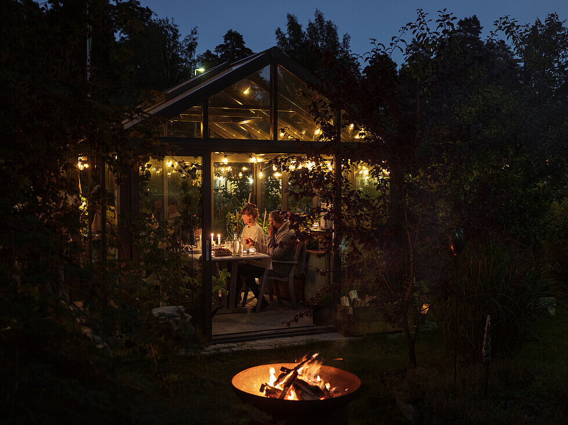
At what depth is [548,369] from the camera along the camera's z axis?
4.73 metres

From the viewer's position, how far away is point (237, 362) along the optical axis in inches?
221

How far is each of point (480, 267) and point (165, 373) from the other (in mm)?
3219

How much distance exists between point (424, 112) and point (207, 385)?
10.6 ft

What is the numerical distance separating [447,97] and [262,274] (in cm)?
404

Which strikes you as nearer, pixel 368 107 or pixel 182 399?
pixel 182 399

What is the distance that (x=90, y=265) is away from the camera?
275cm

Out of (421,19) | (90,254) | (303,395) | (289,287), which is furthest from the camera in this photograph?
(289,287)

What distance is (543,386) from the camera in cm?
424

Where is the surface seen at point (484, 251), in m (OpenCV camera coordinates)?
(1.83, 0.36, 5.13)

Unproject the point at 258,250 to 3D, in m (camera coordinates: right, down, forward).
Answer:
(-0.37, 0.55, 8.24)

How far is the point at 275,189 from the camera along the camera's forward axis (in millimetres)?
12121

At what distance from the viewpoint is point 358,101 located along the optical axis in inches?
190

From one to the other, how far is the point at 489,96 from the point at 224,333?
538cm

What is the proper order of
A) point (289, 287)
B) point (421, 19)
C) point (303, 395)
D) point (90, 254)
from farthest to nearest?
point (289, 287) → point (90, 254) → point (421, 19) → point (303, 395)

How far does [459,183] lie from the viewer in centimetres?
554

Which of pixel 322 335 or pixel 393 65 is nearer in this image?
pixel 393 65

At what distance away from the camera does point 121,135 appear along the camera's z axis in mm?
2964

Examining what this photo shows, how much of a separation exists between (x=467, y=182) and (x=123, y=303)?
198 inches

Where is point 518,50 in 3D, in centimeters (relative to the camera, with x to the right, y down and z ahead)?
(262, -182, 626)

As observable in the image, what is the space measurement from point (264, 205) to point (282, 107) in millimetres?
5663

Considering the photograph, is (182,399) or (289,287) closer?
(182,399)

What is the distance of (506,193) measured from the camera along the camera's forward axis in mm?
4843
